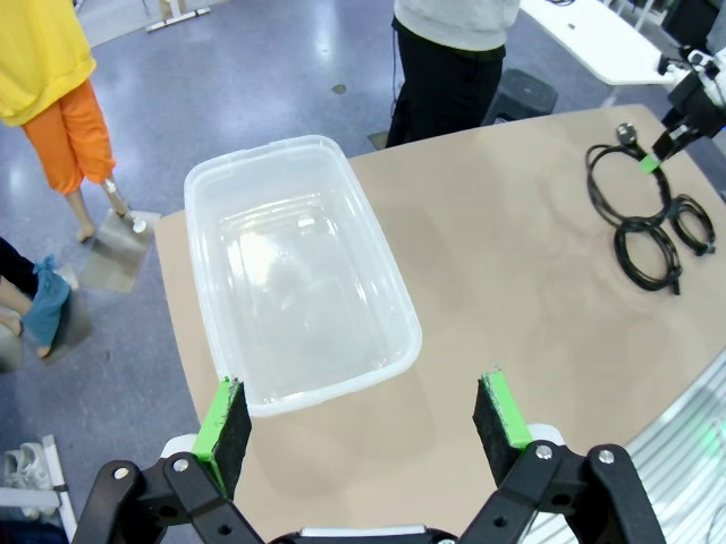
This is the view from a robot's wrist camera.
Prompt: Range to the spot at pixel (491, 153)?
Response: Around 69.8 cm

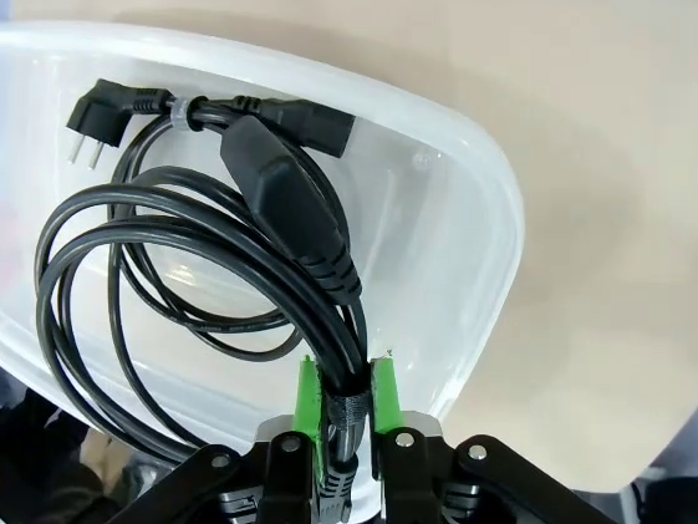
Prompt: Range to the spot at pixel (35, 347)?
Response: Around 24.4 cm

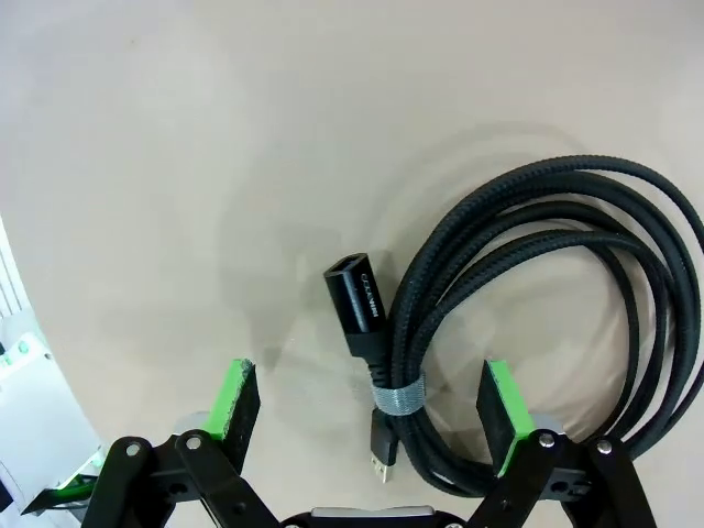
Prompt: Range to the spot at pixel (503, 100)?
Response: Around 11.7 cm

